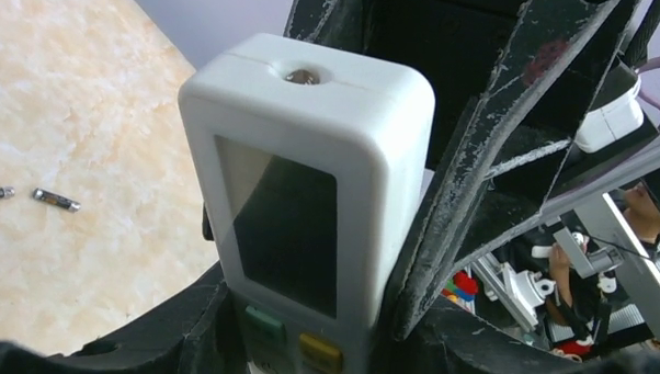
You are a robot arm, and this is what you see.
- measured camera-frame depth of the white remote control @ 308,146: 68 mm.
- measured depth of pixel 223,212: 88 mm.
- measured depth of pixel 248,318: 108 mm.
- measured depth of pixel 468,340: 79 mm.
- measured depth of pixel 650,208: 957 mm.
